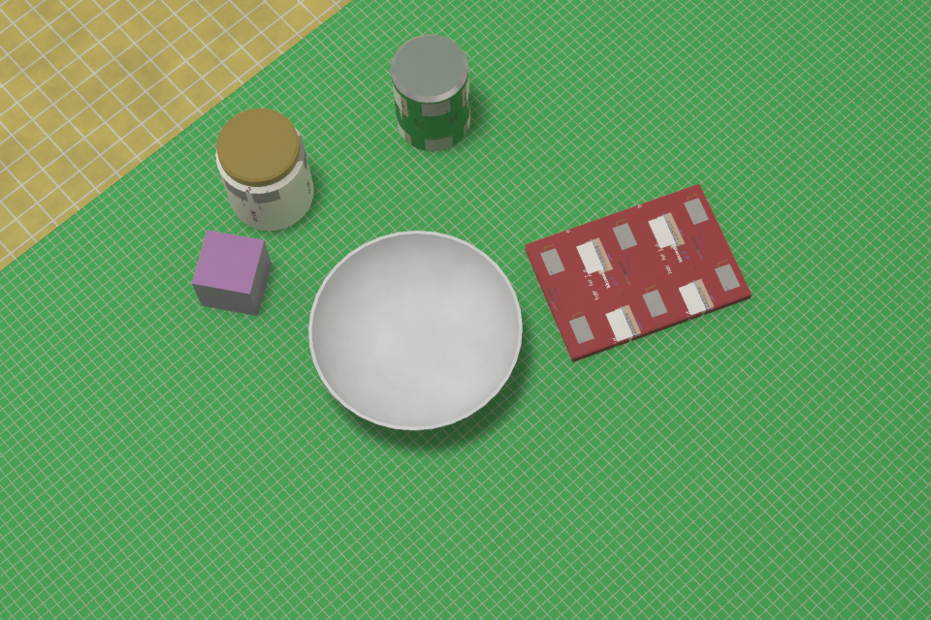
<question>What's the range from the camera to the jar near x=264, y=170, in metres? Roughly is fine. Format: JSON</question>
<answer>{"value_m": 1.6}</answer>
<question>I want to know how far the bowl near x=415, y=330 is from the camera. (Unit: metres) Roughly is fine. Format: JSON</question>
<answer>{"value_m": 1.6}</answer>
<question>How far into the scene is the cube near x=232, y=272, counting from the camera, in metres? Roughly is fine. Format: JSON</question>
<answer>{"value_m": 1.6}</answer>
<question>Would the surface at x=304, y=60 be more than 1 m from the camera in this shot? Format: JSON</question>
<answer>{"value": true}</answer>
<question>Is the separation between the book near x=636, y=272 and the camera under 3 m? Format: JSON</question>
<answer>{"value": true}</answer>
